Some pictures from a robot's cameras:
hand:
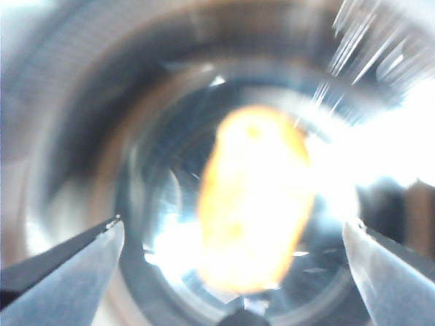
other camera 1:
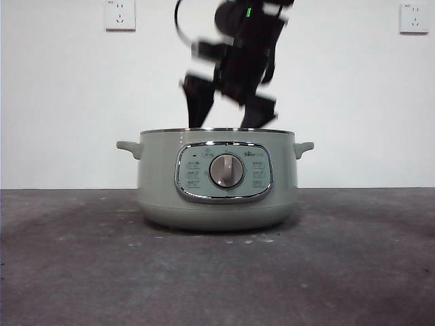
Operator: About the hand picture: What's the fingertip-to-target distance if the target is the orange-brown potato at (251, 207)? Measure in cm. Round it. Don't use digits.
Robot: two centimetres
